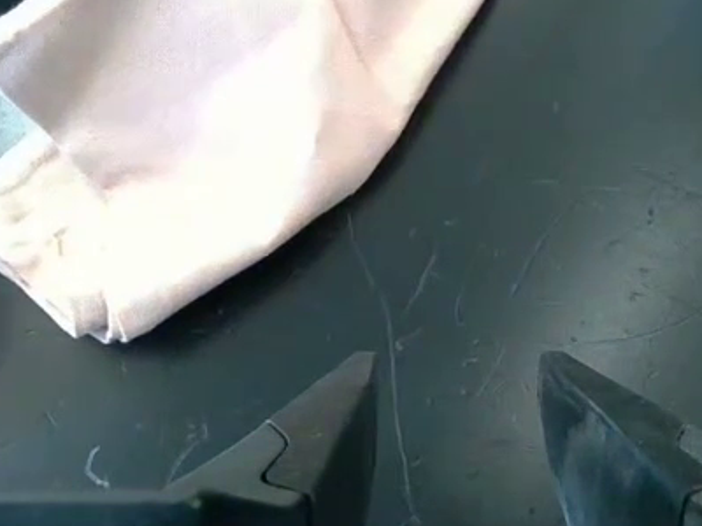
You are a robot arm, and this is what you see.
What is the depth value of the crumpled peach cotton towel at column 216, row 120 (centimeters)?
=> Around 20.4 centimetres
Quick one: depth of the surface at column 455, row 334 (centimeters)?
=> Around 18.8 centimetres
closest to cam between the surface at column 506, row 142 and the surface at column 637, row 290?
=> The surface at column 637, row 290
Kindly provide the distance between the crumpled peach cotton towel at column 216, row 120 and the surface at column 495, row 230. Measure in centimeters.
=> Around 10.5 centimetres
